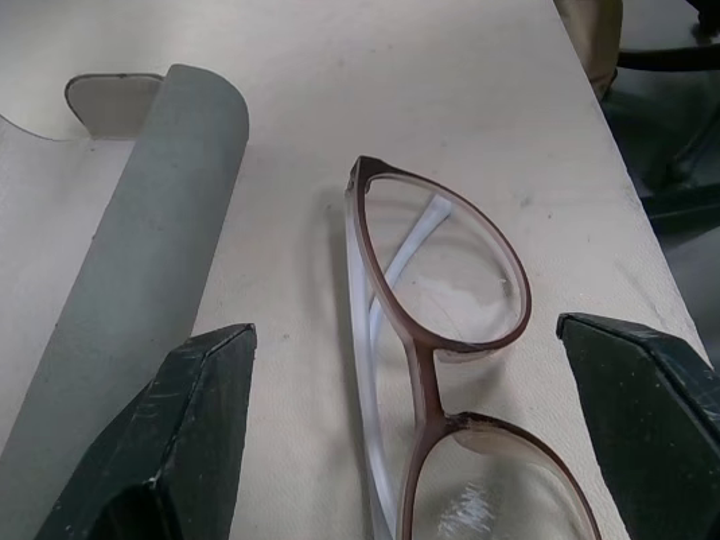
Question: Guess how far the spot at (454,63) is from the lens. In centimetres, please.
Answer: It's about 18.3 cm away.

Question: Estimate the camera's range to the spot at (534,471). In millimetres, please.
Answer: 111 mm from the camera.

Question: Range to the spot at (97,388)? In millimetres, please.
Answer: 103 mm.

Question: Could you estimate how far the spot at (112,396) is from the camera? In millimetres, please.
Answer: 105 mm, roughly.

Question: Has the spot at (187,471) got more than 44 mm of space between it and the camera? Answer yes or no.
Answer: yes

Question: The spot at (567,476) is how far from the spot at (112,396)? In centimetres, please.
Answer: Somewhere around 9.5 cm.

